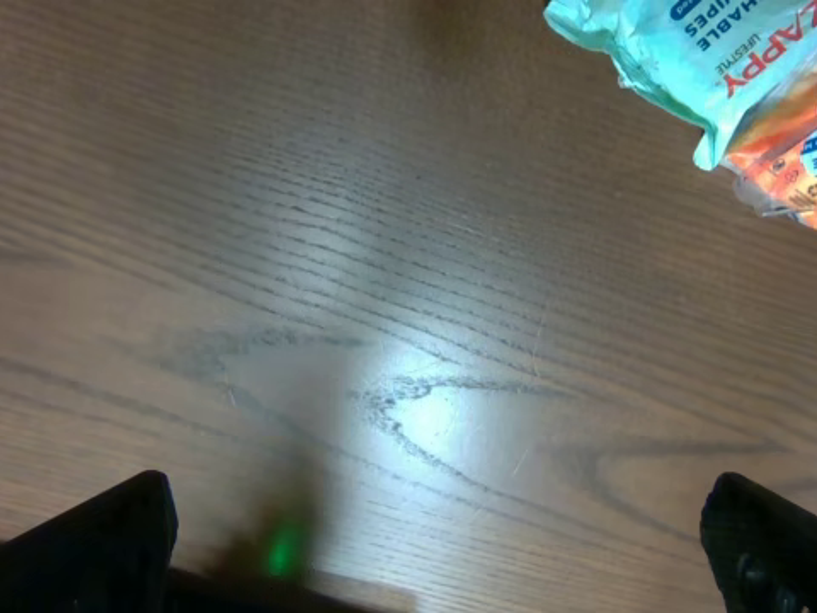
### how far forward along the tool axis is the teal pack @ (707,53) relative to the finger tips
That'd be 11.9 centimeters.

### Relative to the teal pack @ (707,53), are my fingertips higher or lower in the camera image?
In the camera image, the fingertips appear lower than the teal pack @ (707,53).

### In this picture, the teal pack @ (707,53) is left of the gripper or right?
I'm going with right.

